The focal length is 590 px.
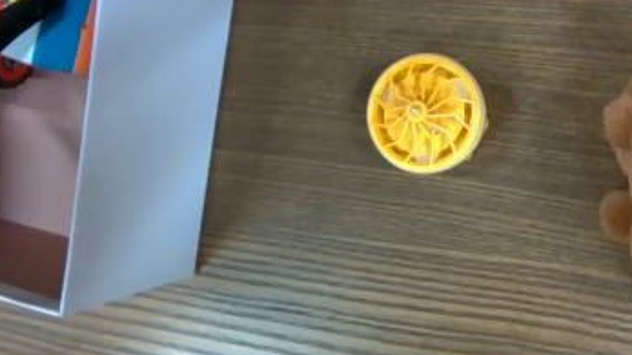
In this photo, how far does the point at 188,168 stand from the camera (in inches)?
11.93

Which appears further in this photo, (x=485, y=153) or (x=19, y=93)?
(x=19, y=93)

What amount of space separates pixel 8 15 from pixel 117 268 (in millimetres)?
109

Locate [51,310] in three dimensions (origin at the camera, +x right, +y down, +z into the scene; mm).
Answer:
(-102, 52, 241)

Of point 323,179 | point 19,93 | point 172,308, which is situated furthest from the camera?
point 19,93

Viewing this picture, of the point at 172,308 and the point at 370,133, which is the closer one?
the point at 370,133

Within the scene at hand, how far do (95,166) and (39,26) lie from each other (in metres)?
0.11

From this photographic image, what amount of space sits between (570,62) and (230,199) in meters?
0.18

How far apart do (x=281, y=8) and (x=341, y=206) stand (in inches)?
4.08

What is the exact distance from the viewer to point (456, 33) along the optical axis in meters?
0.27

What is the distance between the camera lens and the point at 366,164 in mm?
288

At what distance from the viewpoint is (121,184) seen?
10.14 inches

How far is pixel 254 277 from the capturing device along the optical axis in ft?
1.03

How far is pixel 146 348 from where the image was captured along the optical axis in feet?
1.12

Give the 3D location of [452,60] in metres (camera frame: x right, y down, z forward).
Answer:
(0.064, -0.054, 0.270)

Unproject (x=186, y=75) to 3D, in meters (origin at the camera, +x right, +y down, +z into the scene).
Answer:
(-0.059, -0.047, 0.286)

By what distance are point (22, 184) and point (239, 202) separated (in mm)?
143

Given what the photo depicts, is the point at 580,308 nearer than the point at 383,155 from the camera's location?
Yes

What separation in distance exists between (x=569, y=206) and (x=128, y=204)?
0.631 feet

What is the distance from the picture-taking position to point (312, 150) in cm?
29.9

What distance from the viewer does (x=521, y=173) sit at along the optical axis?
0.851 feet

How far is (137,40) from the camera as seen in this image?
0.822ft

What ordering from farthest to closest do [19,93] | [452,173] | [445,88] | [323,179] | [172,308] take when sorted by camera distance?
[19,93] > [172,308] > [323,179] > [452,173] > [445,88]
